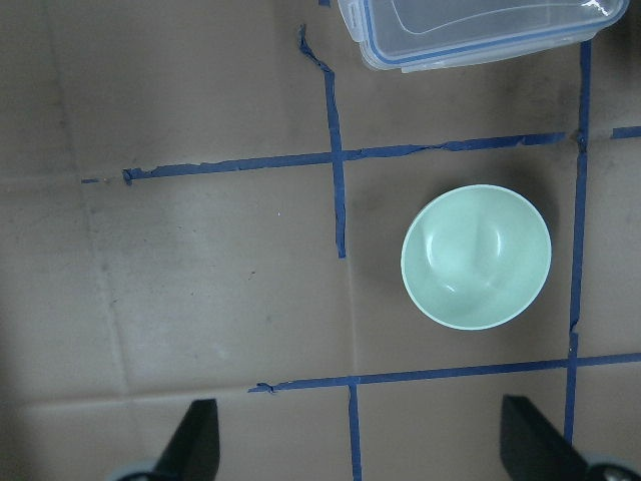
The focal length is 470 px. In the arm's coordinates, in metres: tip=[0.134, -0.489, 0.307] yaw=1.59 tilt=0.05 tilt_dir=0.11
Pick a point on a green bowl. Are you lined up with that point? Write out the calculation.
Green bowl: at (477, 248)
Spot straight below the gripper: (333, 248)
Gap right in the image ≈ 0.142 m
Gap up in the image ≈ -0.003 m
Image right, in the arm's axes = (cos(yaw), sin(yaw)) = (cos(1.59), sin(1.59)) = (-0.019, 1.000)
Image up, in the arm's axes = (-sin(yaw), cos(yaw)) = (-1.000, -0.019)
Move = gap right × image right + gap up × image up = 0.142 × (-0.019, 1.000) + (-0.003) × (-1.000, -0.019) = (0.000, 0.142) m
Goal = tip + move = (0.134, -0.489) + (0.000, 0.142) = (0.134, -0.347) m
Distance to move = √(0.000² + 0.142²) = 0.142 m
Lined up (within 0.02 m)? 0.142 ≥ 0.02, so no
